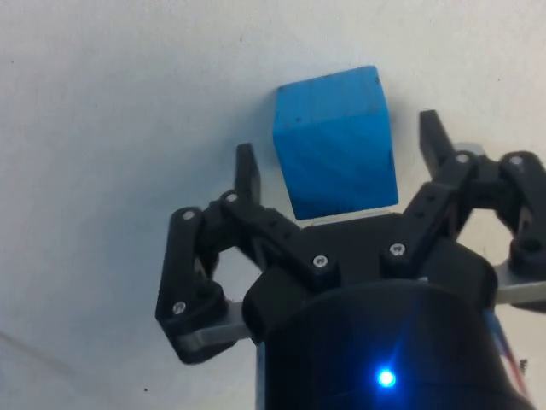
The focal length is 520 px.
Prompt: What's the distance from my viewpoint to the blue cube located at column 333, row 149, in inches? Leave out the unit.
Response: 8.7

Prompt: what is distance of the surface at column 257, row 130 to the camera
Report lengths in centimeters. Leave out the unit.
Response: 27.7

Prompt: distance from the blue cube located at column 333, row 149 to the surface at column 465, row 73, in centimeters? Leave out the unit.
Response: 8.4

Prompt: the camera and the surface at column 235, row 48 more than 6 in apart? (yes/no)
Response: Yes.

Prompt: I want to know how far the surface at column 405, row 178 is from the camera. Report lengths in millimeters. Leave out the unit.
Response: 289

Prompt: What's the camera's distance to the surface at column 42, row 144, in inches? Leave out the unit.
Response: 11.5

